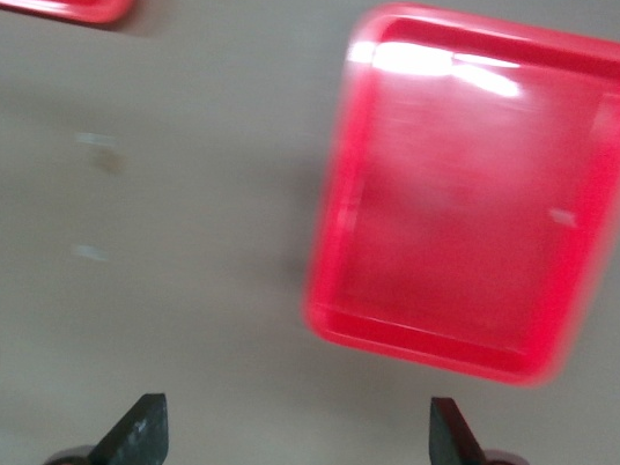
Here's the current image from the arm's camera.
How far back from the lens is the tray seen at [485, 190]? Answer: 17.2 inches.
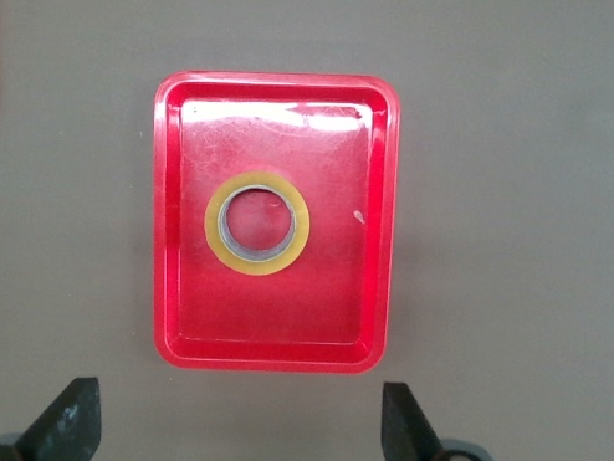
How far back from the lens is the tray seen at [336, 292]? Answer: 22.8 inches.
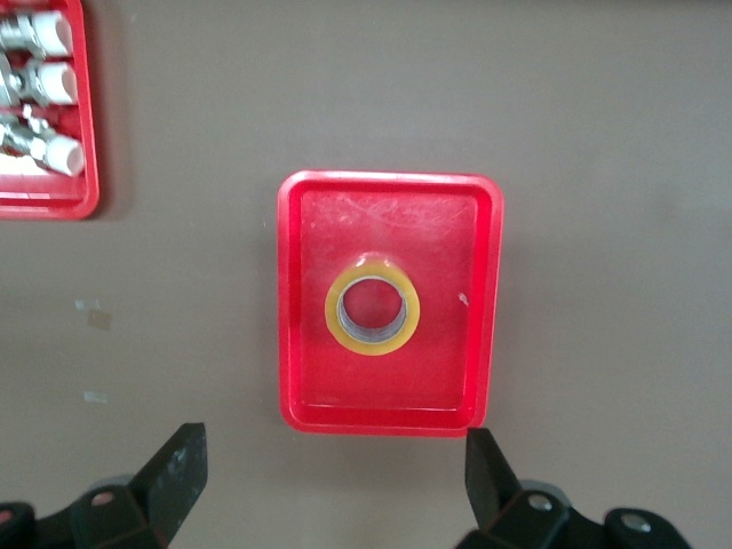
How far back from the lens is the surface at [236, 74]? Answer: 20.7 inches.
